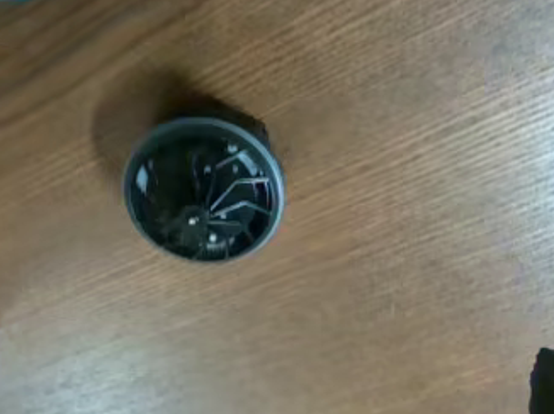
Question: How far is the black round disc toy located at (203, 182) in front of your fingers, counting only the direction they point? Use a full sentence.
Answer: The gripper's remaining advance to be level with the black round disc toy located at (203, 182) is 3.4 in.

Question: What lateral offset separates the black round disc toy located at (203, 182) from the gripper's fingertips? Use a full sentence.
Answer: The sideways correction needed to align the end effector with the black round disc toy located at (203, 182) is 0.4 in left.

